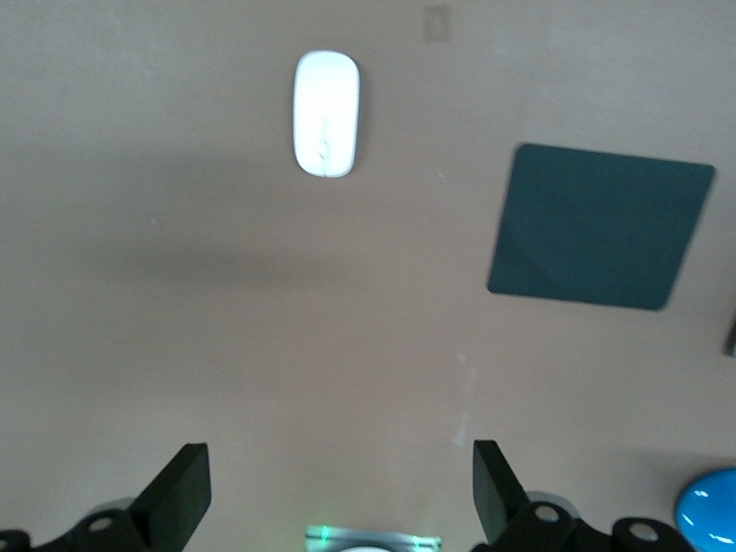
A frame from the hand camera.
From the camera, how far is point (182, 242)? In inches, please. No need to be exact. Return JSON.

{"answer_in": 19}

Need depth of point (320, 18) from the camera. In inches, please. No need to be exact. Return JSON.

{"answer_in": 16}

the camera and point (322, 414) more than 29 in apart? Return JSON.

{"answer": false}

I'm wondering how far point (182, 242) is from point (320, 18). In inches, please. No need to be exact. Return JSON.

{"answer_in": 10}

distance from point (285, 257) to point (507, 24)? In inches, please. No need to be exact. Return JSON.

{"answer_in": 12}

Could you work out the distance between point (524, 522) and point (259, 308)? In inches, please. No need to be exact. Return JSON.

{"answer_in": 17}

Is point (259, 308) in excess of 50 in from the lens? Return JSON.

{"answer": false}

